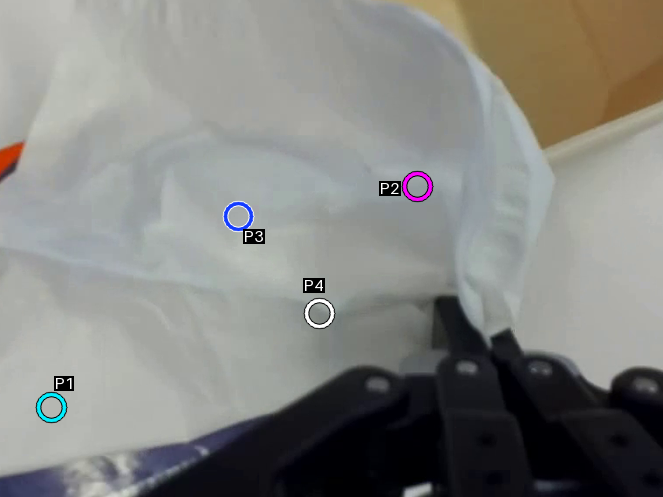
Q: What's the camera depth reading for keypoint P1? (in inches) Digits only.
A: 7.3
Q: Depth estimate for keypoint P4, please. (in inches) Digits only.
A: 6.6
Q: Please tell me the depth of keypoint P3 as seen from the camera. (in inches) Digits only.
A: 6.6
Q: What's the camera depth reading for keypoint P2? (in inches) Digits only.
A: 6.2
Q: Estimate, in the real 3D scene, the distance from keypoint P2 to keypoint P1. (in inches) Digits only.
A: 4.8
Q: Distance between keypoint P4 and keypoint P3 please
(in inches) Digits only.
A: 1.3
